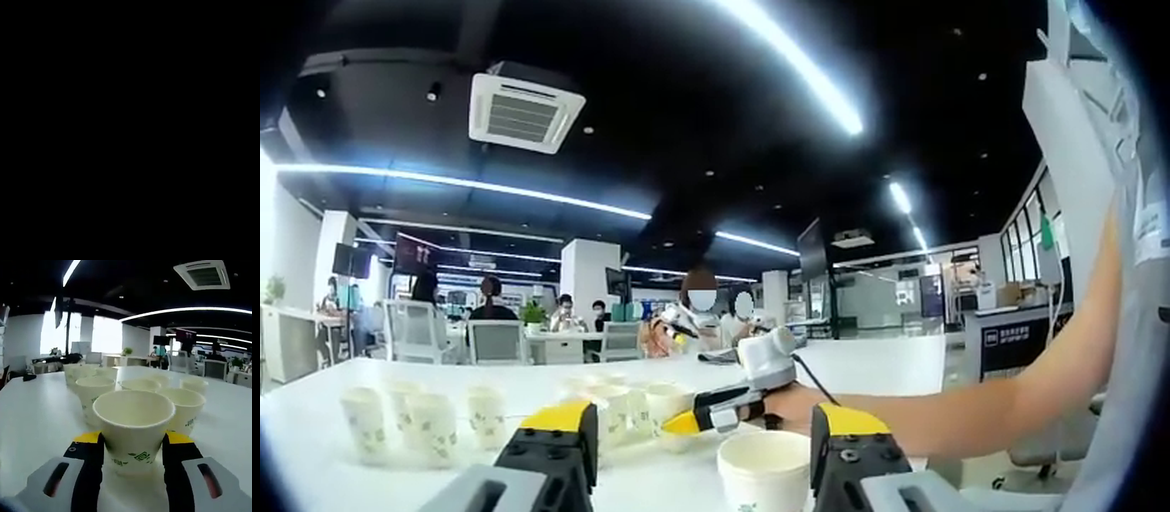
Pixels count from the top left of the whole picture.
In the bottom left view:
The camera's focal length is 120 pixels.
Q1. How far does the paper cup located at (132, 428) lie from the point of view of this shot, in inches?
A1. 2.8 in

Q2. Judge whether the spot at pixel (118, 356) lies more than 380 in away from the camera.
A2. no

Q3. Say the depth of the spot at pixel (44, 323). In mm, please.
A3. 3355 mm

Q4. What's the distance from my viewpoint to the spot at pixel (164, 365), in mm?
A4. 4082 mm

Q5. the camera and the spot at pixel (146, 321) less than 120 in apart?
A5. no

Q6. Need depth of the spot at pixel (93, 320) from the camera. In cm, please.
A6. 462.5 cm

